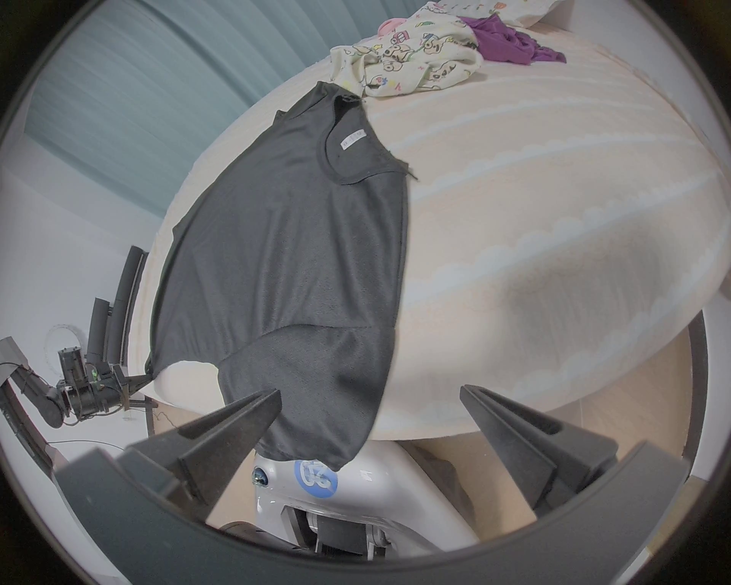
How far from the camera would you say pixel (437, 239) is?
12.7 cm or so.
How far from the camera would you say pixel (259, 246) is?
20.2 cm or so.
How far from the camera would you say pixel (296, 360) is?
13.6 cm or so.
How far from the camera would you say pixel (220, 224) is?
28.0 cm or so.
